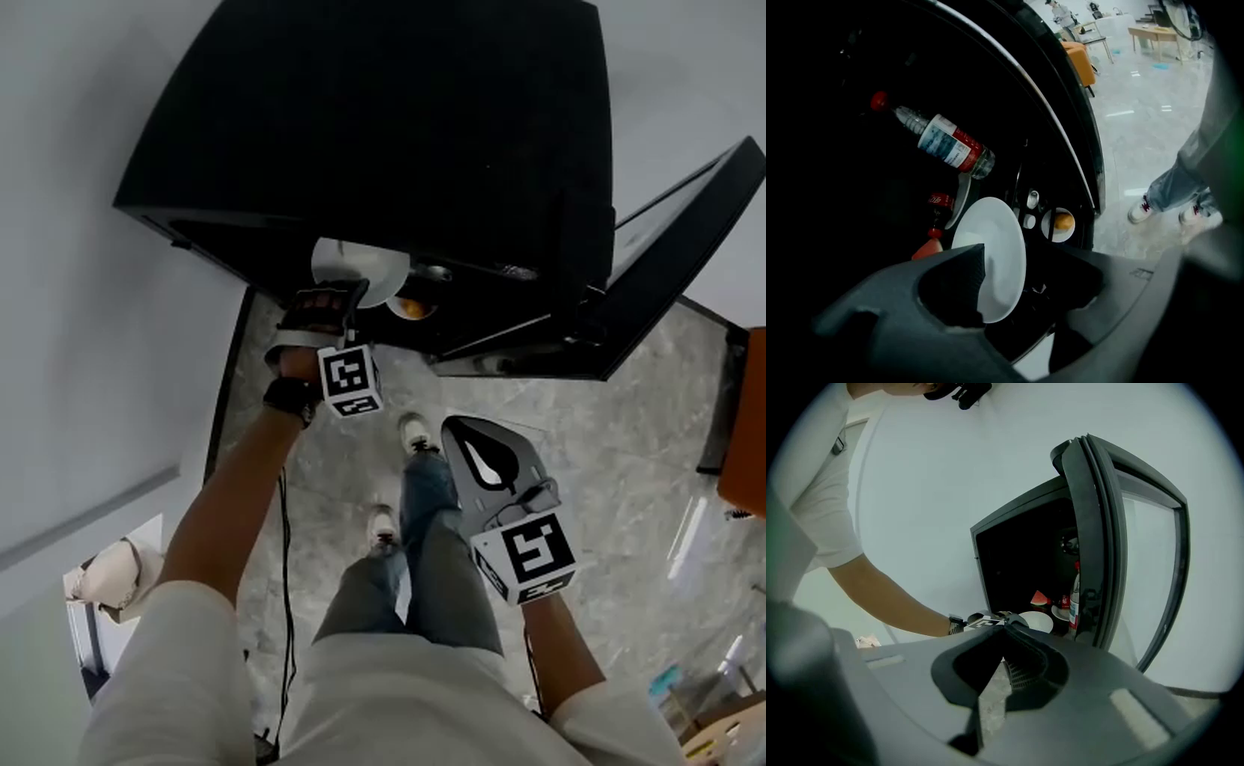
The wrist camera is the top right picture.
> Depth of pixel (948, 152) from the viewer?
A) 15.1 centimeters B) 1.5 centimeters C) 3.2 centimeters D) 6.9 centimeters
A
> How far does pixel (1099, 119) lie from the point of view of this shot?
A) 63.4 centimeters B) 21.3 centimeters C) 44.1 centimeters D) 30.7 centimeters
A
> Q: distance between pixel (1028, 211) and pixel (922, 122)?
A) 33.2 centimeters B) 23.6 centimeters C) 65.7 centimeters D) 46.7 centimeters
A
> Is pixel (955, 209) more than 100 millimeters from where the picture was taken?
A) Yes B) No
A
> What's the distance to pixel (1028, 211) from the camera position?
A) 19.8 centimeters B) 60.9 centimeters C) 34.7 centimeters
C
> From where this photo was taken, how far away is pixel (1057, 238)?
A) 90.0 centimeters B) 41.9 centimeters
B
